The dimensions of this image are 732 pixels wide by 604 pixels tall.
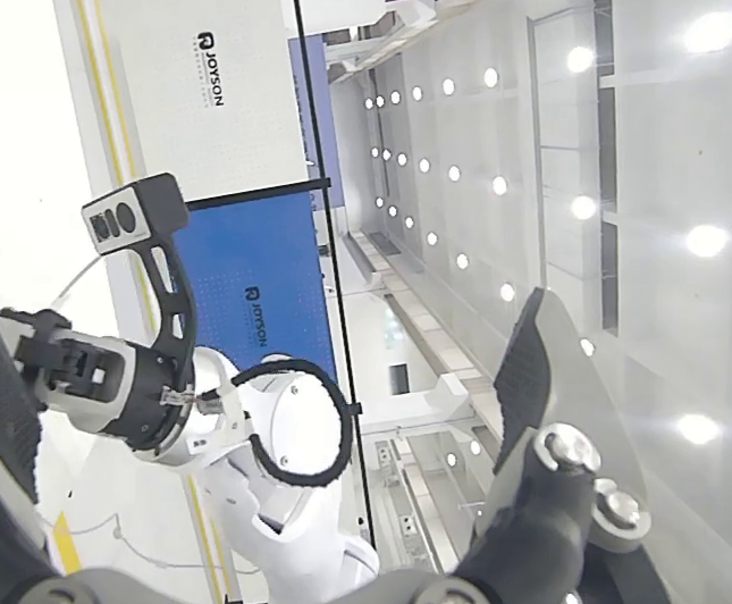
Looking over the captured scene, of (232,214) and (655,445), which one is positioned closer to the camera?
(232,214)

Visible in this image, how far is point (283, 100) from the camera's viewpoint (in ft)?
8.387

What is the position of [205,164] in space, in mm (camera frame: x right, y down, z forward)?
(-803, -700, 2649)

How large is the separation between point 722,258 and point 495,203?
2.639m

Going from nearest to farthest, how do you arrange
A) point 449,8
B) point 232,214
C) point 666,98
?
point 232,214
point 666,98
point 449,8

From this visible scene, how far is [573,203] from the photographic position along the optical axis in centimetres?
553.3

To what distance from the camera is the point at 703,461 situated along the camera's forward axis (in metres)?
4.880

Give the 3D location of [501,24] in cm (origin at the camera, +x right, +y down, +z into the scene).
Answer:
(142.1, -290.7, 579.9)

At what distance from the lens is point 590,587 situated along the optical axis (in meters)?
0.089

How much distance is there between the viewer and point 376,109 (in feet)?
24.237

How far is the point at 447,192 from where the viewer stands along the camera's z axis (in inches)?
291.43

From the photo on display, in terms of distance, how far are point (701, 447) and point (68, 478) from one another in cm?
537.8

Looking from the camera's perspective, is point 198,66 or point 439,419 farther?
point 439,419

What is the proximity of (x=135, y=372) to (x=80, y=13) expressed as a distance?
2.800 metres

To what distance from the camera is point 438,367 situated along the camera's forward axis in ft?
22.376

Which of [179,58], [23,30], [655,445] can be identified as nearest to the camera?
[23,30]

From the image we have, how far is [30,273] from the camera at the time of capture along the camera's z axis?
17.82 inches

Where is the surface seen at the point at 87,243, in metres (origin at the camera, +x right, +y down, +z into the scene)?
(-0.333, -0.069, 0.609)

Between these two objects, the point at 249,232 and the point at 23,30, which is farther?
the point at 249,232

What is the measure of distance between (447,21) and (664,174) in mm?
3359

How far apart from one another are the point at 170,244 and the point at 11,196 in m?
0.253

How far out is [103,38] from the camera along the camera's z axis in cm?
235.3

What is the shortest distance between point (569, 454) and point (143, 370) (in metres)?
0.235
